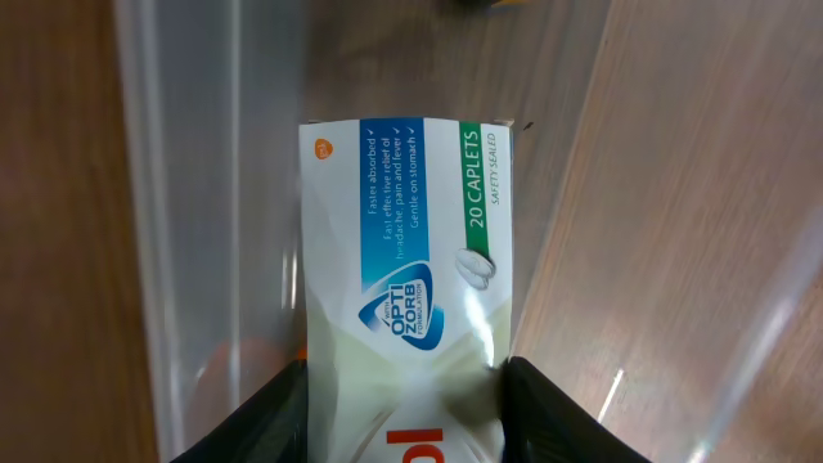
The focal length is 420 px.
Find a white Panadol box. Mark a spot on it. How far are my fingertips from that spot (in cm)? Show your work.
Where the fingertips would meet: at (409, 380), depth ~ 9.5 cm
White Panadol box: at (406, 178), depth ~ 9.2 cm
Ahead = object depth - fingertip depth = 9.2 - 9.5 = -0.3 cm
Right of the fingertips ~ 0.0 cm
Down from the fingertips ~ -4.6 cm
Total distance = sqrt(ahead**2 + right**2 + down**2) = sqrt((-0.3)**2 + 0.0**2 + (-4.6)**2) = 4.6 cm
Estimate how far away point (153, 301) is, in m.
0.196
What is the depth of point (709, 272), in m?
0.201
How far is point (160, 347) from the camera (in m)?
0.206
